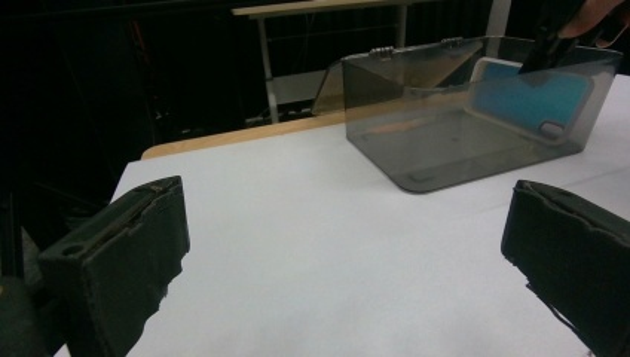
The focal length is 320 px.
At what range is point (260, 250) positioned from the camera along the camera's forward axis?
0.828ft

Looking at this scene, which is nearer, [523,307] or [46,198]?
[523,307]

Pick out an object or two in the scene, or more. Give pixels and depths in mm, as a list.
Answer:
- box (415, 140): 274 mm

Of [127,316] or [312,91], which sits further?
[312,91]

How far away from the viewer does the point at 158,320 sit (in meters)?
0.20

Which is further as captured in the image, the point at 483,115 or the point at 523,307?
the point at 483,115

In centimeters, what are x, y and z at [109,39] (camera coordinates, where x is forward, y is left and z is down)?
(117.1, 75.4, -51.1)

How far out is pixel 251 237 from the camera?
10.52 inches

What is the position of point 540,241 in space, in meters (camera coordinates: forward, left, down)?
(0.079, -0.055, 0.015)

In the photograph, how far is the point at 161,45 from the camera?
174.0cm

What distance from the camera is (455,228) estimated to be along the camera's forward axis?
0.26 metres

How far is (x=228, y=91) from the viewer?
1.67m

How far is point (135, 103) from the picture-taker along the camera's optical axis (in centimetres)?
127.9

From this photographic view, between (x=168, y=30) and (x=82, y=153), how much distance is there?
0.80m

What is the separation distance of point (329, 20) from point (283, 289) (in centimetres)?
187.7

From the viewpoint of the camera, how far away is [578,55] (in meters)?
0.33

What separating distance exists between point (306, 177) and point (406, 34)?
193.5 centimetres

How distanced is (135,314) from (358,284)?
0.17 metres
